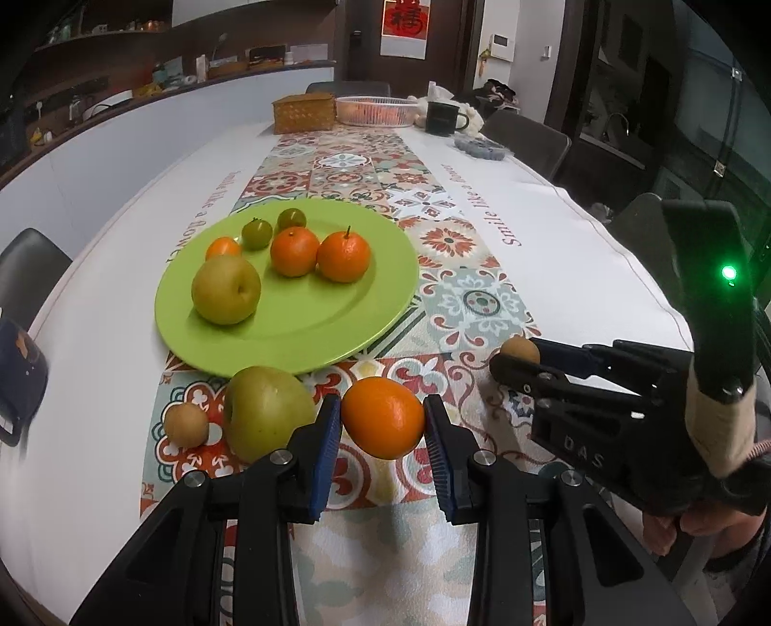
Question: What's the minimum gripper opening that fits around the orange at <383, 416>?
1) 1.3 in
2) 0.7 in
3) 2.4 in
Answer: 1

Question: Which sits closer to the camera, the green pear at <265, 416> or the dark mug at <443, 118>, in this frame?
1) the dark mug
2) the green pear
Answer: 2

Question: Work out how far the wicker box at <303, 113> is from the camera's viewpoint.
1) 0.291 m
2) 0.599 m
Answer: 2

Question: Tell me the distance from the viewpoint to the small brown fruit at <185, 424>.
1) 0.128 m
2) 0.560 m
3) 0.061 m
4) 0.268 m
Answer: 1

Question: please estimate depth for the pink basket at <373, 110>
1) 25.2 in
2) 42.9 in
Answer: 1

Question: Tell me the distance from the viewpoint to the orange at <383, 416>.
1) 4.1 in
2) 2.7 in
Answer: 1

